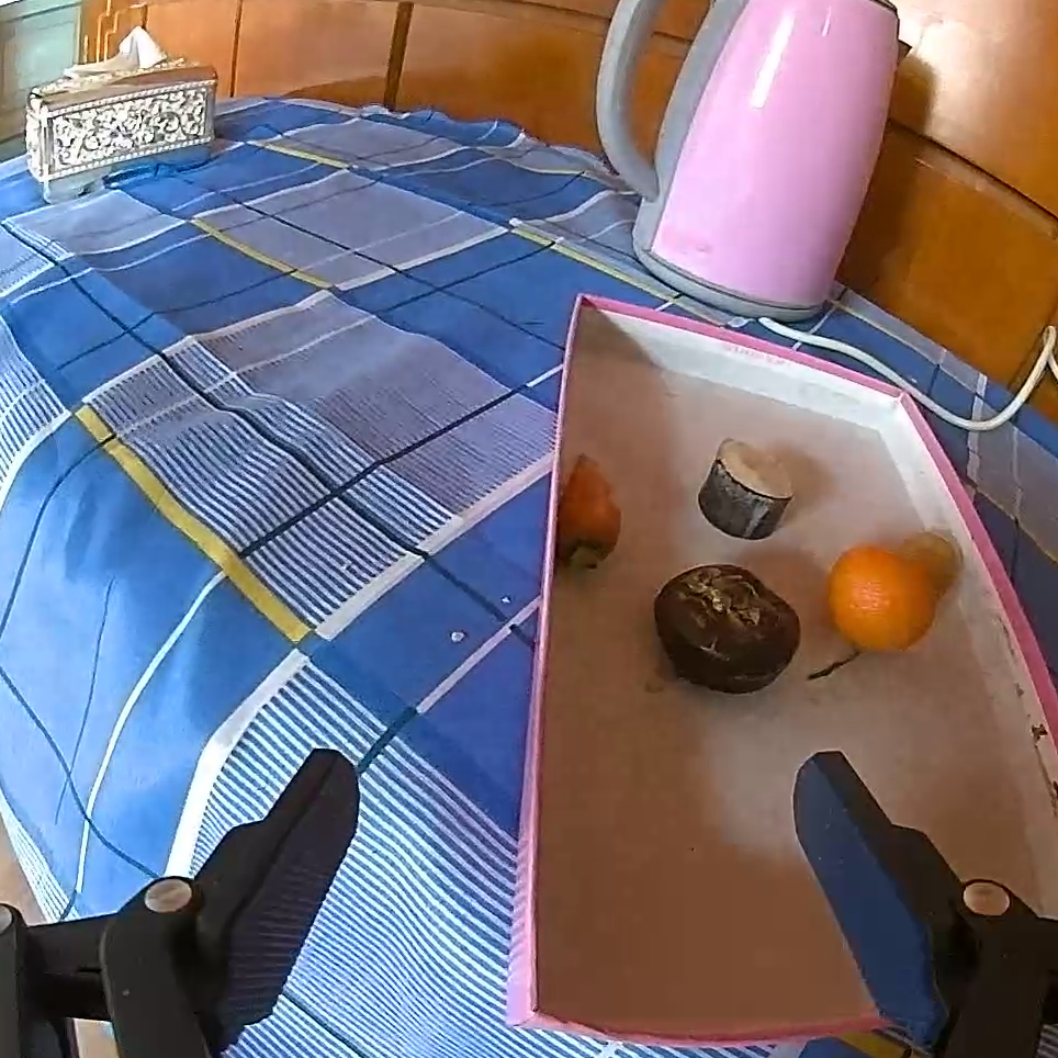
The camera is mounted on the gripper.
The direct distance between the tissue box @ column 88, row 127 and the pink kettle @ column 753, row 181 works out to 20.2 inches.
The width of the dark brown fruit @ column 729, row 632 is 1.7 inches.
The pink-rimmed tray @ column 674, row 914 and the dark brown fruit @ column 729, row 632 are 3.2 inches apart.
